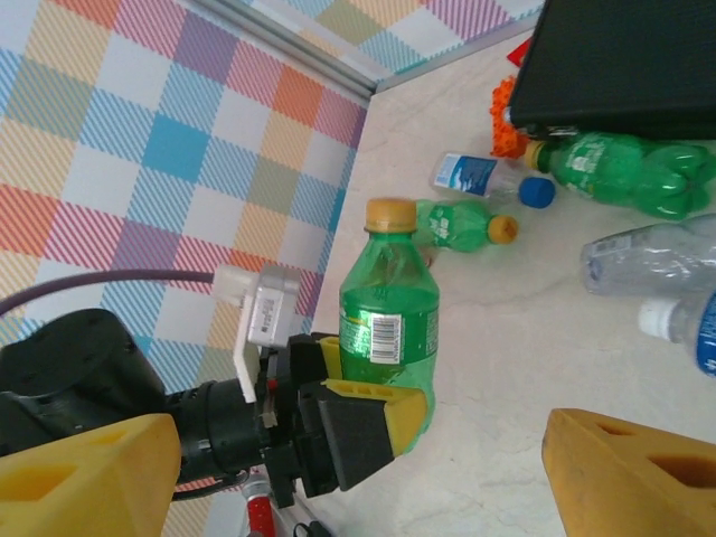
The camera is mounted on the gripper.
Input: If you extend the line from the blue-capped bottle seen at x=498, y=179 through the small green bottle seen at x=388, y=290 beyond the small green bottle seen at x=388, y=290, does it keep heading left or right horizontally?
Output: left
Input: If someone wrongly assumed the yellow cap seen at x=388, y=215 and the blue-capped bottle seen at x=498, y=179 were equally far from the camera, would they overestimate or underestimate how big the blue-capped bottle seen at x=498, y=179 is compared with the yellow cap seen at x=388, y=215?
Output: underestimate
Input: After a horizontal mirror of the image, is the small green bottle seen at x=388, y=290 found to the left or right of the blue-capped bottle seen at x=498, y=179?
Output: right
Input: If the screen darkens row by row starting at the top, which of the small green bottle seen at x=388, y=290 or the blue-capped bottle seen at x=498, y=179 goes dark first?
Output: the blue-capped bottle
